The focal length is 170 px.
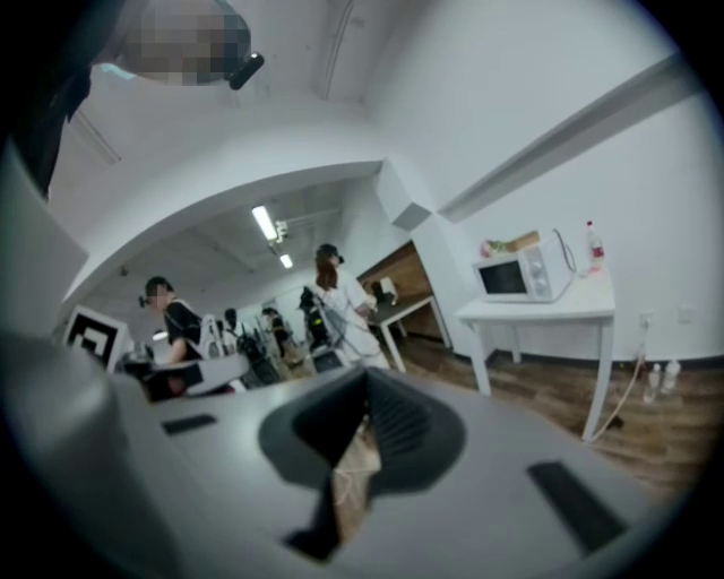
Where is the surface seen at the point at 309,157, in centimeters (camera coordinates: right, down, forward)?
(-44.6, -102.3, 115.4)

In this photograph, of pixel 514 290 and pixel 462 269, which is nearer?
pixel 514 290

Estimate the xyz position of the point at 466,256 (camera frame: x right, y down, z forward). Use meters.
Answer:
(0.871, -0.239, 1.315)

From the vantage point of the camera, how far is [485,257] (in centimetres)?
81.0

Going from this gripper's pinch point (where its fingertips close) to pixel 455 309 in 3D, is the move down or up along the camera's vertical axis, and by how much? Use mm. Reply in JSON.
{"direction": "down", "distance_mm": 181}

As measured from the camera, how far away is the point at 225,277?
204.58 inches

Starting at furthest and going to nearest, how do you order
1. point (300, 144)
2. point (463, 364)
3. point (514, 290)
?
1. point (463, 364)
2. point (300, 144)
3. point (514, 290)

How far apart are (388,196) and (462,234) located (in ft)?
2.505

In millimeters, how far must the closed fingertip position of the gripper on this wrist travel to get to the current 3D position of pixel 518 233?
1352

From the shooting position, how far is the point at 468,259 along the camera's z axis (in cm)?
131.7

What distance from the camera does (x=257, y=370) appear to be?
2.124 meters

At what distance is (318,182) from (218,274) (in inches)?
224.88

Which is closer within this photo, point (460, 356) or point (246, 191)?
point (246, 191)

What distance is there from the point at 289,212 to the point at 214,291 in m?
4.541

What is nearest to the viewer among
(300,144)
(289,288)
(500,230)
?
(500,230)

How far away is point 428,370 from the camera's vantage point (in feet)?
5.546

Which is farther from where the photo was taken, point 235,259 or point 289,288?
point 289,288

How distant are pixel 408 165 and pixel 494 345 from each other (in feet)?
6.090

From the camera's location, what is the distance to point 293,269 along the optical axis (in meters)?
6.044

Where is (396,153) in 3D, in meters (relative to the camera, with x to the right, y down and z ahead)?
(0.291, -1.194, 1.312)

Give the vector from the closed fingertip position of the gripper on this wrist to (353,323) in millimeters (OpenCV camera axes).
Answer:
(-65, 207, 981)

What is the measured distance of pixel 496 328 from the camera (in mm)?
1299

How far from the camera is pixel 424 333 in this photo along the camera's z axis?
2.422 m

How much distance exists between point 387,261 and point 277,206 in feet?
7.825

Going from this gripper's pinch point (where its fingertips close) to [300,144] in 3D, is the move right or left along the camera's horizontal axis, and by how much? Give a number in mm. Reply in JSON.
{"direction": "left", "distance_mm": 534}

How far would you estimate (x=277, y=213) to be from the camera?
10.386 feet

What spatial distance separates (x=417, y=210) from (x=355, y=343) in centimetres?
116.6
